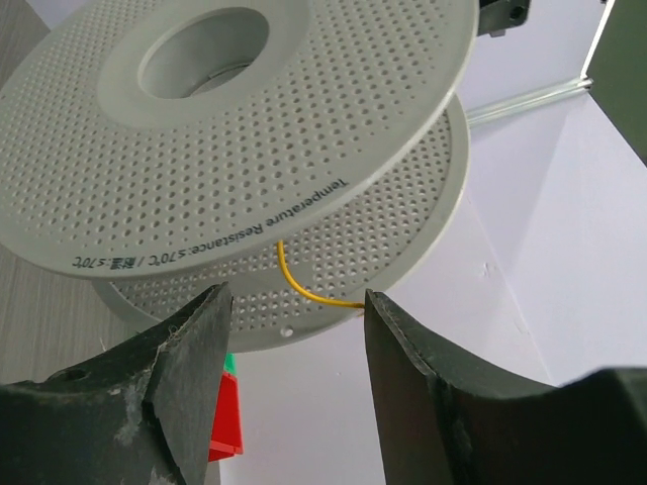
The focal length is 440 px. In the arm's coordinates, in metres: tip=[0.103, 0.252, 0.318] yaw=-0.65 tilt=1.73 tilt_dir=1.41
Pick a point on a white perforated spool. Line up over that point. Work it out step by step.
White perforated spool: pixel (126, 176)
Going straight down, the gripper lands: left of the image
Gap right in the image ~ -0.054 m (measured parallel to the ground, though from here the point appears right of the landing spot)
Gap up in the image ~ 0.003 m
Image right, in the arm's axes = (cos(yaw), sin(yaw)) = (cos(-0.65), sin(-0.65)) = (0.796, -0.605)
Image up, in the arm's axes = (-sin(yaw), cos(yaw)) = (0.605, 0.796)
Move = gap right * image right + gap up * image up = -0.054 * (0.796, -0.605) + 0.003 * (0.605, 0.796) = (-0.041, 0.035) m
New position = tip + move = (0.103, 0.252) + (-0.041, 0.035) = (0.062, 0.287) m
Length of the move = sqrt((-0.041)**2 + 0.035**2) = 0.054 m
Lined up already (within 0.02 m)? 0.054 >= 0.02, so no
